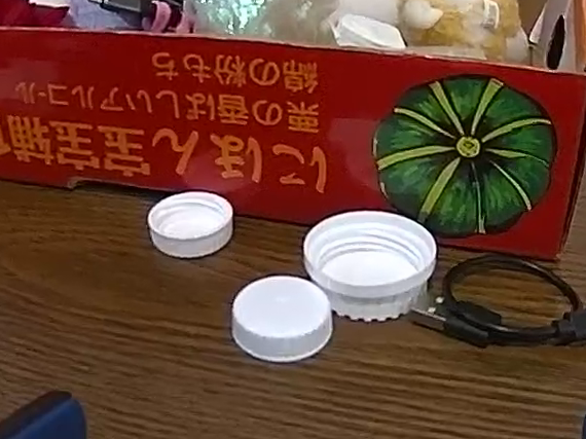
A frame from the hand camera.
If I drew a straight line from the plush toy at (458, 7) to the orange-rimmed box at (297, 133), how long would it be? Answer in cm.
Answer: Straight line: 10.7 centimeters.
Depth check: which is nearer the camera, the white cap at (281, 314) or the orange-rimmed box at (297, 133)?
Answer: The white cap is closer to the camera.
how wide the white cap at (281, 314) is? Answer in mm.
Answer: roughly 29 millimeters
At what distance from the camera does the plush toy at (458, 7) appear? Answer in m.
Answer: I'd estimate 0.316 meters.
